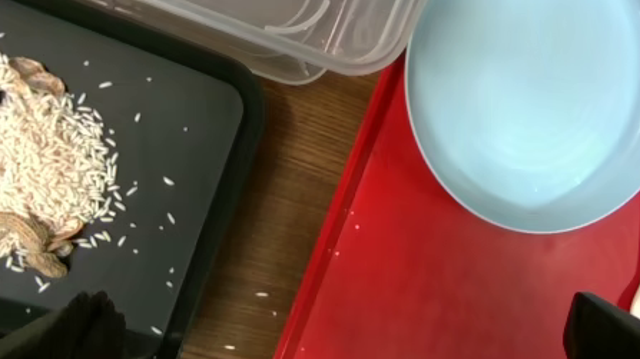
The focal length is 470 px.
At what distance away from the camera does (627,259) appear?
0.309 m

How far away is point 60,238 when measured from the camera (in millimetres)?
248

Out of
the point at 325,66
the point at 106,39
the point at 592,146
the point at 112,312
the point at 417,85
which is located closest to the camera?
the point at 112,312

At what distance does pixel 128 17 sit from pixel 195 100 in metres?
0.052

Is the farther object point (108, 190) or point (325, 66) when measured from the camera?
point (108, 190)

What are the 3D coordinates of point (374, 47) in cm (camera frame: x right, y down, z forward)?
(2.0, -4.7, 16.3)

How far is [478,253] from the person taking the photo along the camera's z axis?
0.292 meters

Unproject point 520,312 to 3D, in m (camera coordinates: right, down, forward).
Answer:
(0.132, 0.088, 0.303)

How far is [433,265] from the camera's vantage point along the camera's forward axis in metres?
0.288

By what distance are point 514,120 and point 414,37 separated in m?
0.085

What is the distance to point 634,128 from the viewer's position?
0.286 metres

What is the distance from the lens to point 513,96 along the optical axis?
0.905ft

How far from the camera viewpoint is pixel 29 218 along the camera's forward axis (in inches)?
9.54

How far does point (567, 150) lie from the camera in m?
0.287

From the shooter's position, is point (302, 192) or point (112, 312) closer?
point (112, 312)

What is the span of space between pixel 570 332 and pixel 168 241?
0.214 m

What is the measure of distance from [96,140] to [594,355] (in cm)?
23.7

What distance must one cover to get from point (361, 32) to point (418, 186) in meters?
0.098

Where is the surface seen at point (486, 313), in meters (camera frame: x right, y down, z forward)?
(0.108, 0.087, 0.300)

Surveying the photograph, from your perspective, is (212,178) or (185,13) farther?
(212,178)

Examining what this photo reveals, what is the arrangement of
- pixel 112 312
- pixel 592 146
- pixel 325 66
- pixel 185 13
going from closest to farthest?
pixel 112 312, pixel 325 66, pixel 185 13, pixel 592 146

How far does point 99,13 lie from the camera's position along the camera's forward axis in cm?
23.1

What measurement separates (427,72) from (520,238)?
4.89 inches
